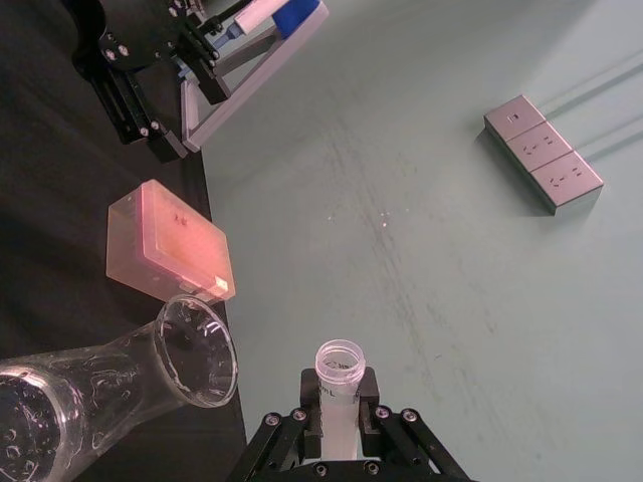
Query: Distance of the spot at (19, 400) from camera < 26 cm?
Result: Yep.
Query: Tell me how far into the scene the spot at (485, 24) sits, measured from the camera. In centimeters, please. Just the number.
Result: 94.9
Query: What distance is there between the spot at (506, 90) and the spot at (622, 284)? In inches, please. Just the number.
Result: 18.3
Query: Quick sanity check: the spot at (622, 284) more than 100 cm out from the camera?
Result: Nope.
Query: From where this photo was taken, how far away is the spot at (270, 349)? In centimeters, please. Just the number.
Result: 83.7
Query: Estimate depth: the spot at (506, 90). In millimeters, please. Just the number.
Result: 855
